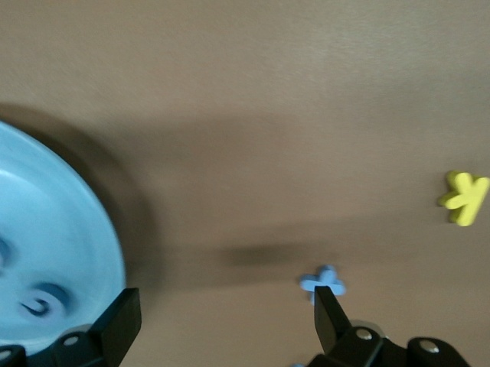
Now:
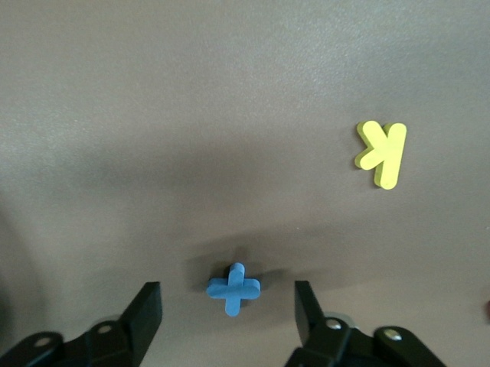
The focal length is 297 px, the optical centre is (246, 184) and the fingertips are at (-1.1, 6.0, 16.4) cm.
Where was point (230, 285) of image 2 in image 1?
[322, 282]
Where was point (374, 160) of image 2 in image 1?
[459, 203]
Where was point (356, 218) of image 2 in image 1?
[428, 243]
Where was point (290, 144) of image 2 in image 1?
[383, 176]
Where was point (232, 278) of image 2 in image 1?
[323, 277]
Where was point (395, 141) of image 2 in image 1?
[478, 190]
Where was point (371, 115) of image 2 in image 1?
[463, 167]
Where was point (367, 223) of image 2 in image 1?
[436, 249]
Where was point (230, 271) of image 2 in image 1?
[321, 271]
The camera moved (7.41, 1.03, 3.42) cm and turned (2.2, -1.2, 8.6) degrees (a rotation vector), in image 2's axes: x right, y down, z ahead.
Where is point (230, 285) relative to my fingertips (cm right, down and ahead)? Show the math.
Same point in image 1: (322, 282)
Lens distortion: small
With the camera's turn undone = (322, 282) rotated by (-2.2, 1.2, -8.6) degrees = (345, 282)
Shift in x = 345 − 230 = 115 px
Pixels from centre = 345 − 246 = 99 px
Depth = (focal length × move right − pixels from centre × move ahead) ÷ shift = (297 × 7.41 − 99 × 3.42) ÷ 115 = (2200.77 − 338.58) ÷ 115 = 1862.19 ÷ 115 = 16.2 cm
Right of the camera = (x − centre x) × depth ÷ focal length = (230 − 246) × 16.2 ÷ 297 = -0.9 cm
Down from the camera = (y − centre y) × depth ÷ focal length = (285 − 184) × 16.2 ÷ 297 = 5.5 cm
From the fingertips = (right, down, depth) − fingertips = (-0.9, 5.5, 16.2) − (-1.1, 6.0, 16.4) = (0.2, -0.5, -0.2) cm
Between the fingers? yes
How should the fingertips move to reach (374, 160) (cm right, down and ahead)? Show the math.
Same point in image 1: (459, 203)
Lens distortion: small
With the camera's turn undone = (459, 203) rotated by (-2.2, 1.2, -8.6) degrees = (470, 182)
Shift in x = 470 − 374 = 96 px
Pixels from centre = 470 − 246 = 224 px
Depth = (focal length × move right − pixels from centre × move ahead) ÷ shift = (297 × 7.41 − 224 × 3.42) ÷ 96 = (2200.77 − 766.08) ÷ 96 = 1434.69 ÷ 96 = 14.9 cm
Right of the camera = (x − centre x) × depth ÷ focal length = (374 − 246) × 14.9 ÷ 297 = 6.4 cm
Down from the camera = (y − centre y) × depth ÷ focal length = (160 − 184) × 14.9 ÷ 297 = -1.2 cm
From the fingertips = (right, down, depth) − fingertips = (6.4, -1.2, 14.9) − (-1.1, 6.0, 16.4) = (7.5, -7.2, -1.5) cm
Between the fingers? no
